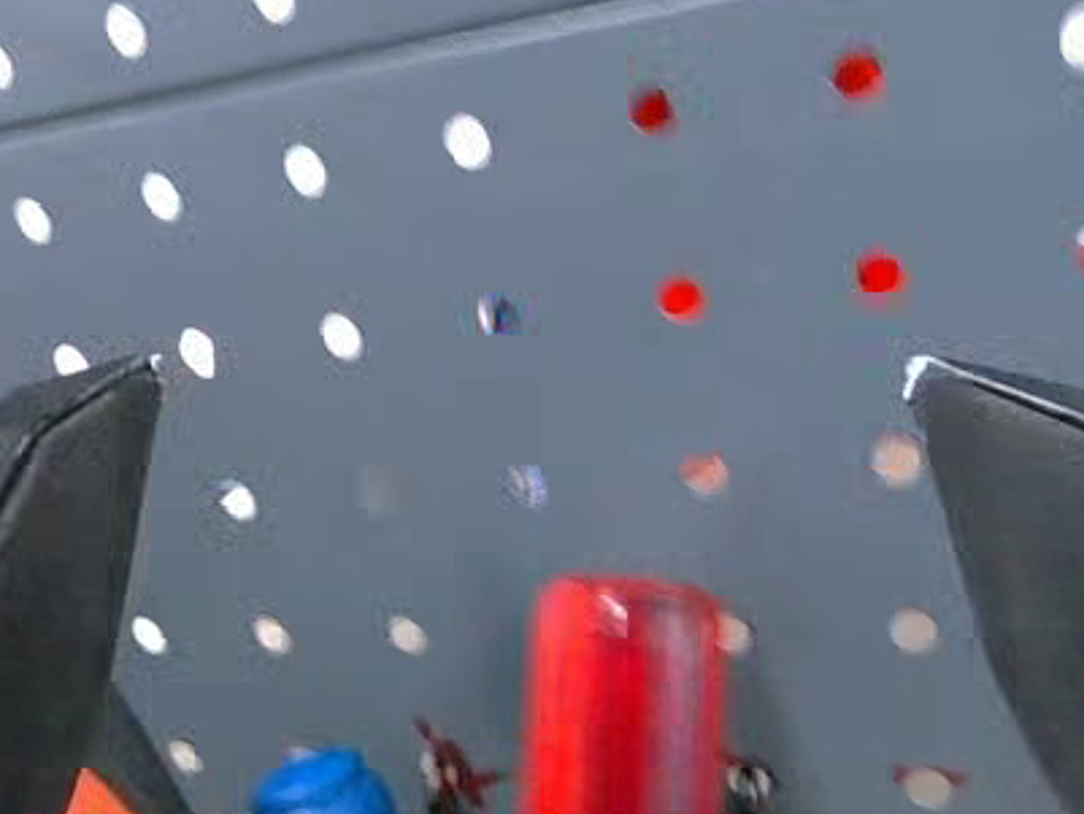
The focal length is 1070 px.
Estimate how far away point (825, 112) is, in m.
0.14
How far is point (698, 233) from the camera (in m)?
0.15
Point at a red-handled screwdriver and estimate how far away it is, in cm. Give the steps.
Pixel: (625, 755)
Opposite edges: (522, 759), (721, 769)
Size in pixels = sqrt((721 - 522)^2 + (769 - 759)^2) = 199 px
Actual size: about 2.8 cm
Depth = focal length * actual size / size in pixels = 1070 * 2.8 / 199 = 15.1 cm
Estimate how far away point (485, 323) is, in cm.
16.1
